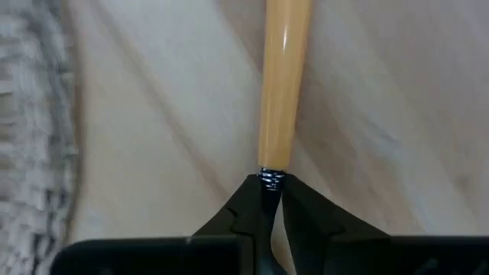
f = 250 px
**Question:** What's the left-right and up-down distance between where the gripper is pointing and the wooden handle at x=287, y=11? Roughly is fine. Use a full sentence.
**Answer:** Getting the TCP in line with the wooden handle at x=287, y=11 takes 0 cm right and 7 cm up.

